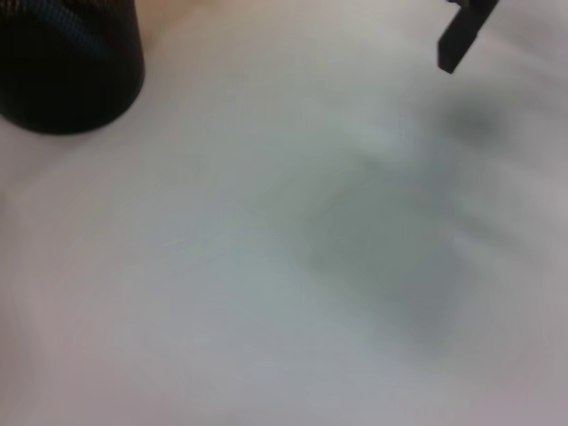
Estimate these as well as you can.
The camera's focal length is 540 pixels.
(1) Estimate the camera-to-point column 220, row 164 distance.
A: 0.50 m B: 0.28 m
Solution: B
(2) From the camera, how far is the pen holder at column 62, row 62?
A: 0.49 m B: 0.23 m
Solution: B
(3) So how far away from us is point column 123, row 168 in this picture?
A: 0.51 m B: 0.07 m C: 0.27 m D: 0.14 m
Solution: C
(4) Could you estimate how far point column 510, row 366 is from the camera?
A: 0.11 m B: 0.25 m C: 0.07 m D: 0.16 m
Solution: B
